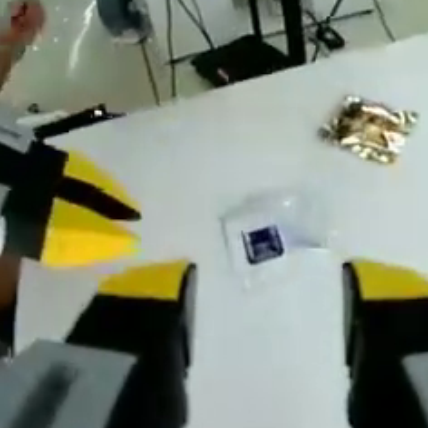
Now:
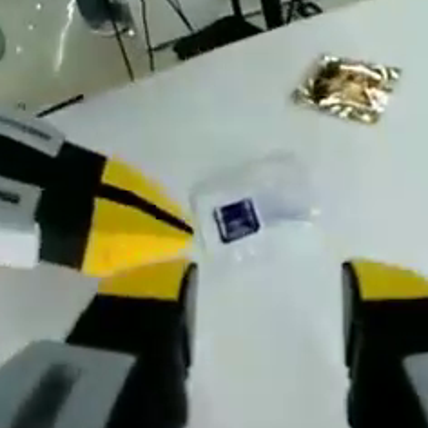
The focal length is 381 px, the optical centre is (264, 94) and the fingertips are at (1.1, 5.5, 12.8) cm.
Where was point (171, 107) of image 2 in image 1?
[201, 134]
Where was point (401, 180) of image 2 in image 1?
[412, 216]
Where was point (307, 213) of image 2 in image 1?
[325, 240]
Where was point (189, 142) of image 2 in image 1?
[217, 169]
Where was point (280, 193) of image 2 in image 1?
[302, 221]
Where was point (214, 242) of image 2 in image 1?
[242, 262]
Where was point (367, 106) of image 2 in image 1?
[384, 147]
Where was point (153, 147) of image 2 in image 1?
[181, 171]
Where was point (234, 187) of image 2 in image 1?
[261, 214]
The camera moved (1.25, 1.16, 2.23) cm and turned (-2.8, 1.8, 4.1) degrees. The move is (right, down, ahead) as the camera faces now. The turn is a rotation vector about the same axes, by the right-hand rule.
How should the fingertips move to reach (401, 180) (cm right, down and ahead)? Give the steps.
Match in image 1: (412, 216)
Lens distortion: too large to triangulate
Estimated depth ~ 19.7 cm
Right of the camera ~ 7.6 cm
Down from the camera ~ 4.8 cm
Offset = (right, down, depth) - fingertips = (7.6, 4.8, 19.7) - (1.1, 5.5, 12.8) = (6.5, -0.7, 6.9) cm
Between the fingers? no
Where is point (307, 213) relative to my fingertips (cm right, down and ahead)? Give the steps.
Match in image 1: (325, 240)
Lens distortion: too large to triangulate
Estimated depth ~ 19.3 cm
Right of the camera ~ 2.3 cm
Down from the camera ~ 6.3 cm
Offset = (right, down, depth) - fingertips = (2.3, 6.3, 19.3) - (1.1, 5.5, 12.8) = (1.2, 0.8, 6.5) cm
Between the fingers? no
